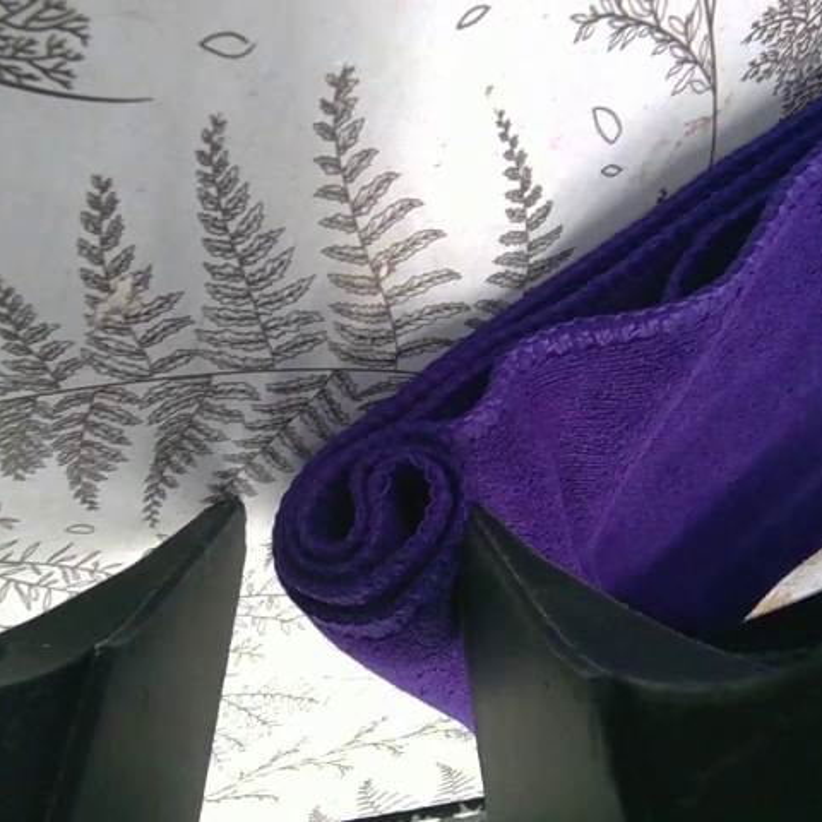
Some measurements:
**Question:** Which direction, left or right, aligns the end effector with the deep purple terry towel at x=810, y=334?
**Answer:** right

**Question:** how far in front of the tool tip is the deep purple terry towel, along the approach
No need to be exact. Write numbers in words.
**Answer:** forty millimetres

